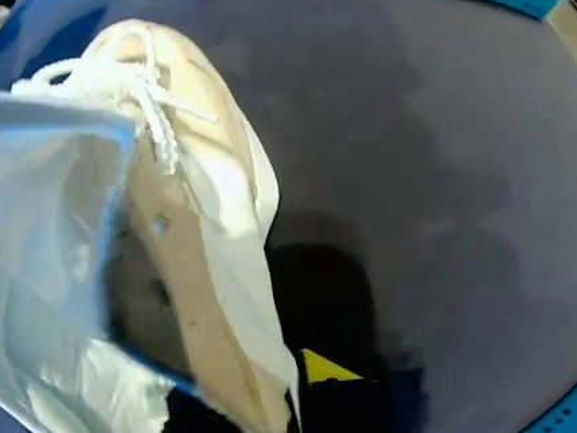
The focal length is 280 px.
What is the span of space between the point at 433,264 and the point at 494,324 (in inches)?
2.45

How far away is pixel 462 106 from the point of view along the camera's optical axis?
0.532ft

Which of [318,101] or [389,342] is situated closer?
[389,342]

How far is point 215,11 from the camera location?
185 millimetres

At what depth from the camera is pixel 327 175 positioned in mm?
154

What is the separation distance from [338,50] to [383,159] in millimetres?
87

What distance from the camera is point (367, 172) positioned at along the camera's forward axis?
15.3cm

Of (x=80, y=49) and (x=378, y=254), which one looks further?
(x=80, y=49)

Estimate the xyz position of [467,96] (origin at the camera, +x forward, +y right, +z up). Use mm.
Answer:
(164, 130, 92)

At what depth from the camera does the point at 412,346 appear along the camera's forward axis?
5.27 inches

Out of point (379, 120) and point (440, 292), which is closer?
point (440, 292)

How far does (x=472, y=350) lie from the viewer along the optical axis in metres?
0.131

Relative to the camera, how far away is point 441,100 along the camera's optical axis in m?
0.163

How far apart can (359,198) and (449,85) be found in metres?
0.118

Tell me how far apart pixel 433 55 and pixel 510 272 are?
164 millimetres

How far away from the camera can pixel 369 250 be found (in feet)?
0.476

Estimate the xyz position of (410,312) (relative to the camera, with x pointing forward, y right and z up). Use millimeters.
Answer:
(138, 67, -51)

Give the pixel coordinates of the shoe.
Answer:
(170,226)
